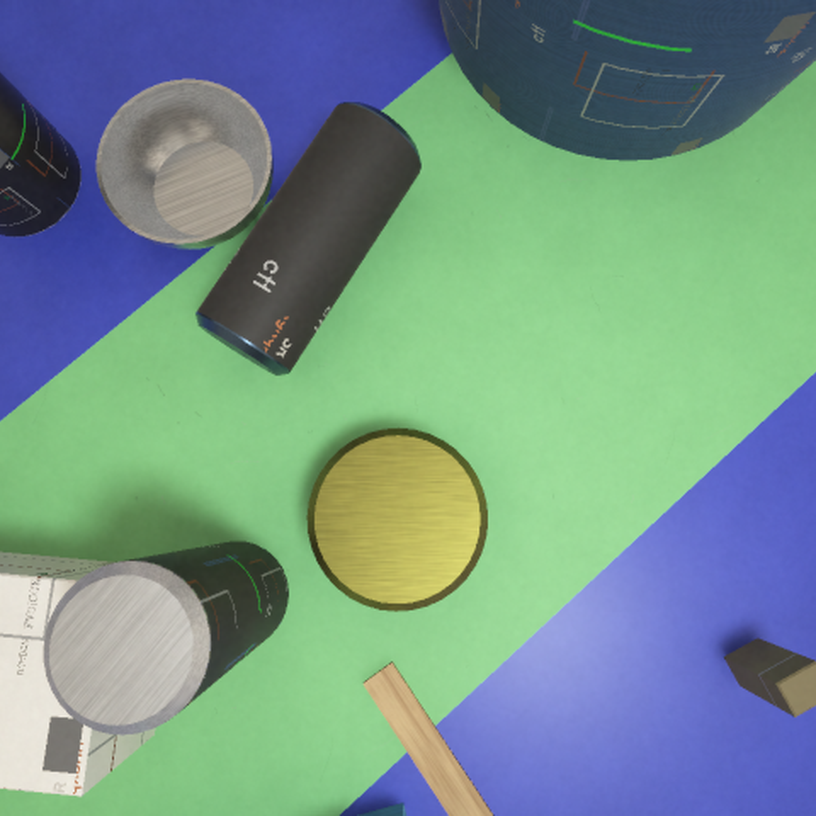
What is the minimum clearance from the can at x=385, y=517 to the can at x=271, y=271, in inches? 2
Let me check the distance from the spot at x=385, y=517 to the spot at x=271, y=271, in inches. 5
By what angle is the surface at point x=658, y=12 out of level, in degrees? 84
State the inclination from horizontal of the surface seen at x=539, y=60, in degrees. 84
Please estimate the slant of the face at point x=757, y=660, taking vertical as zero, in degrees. 0
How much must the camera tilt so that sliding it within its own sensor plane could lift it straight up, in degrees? 82
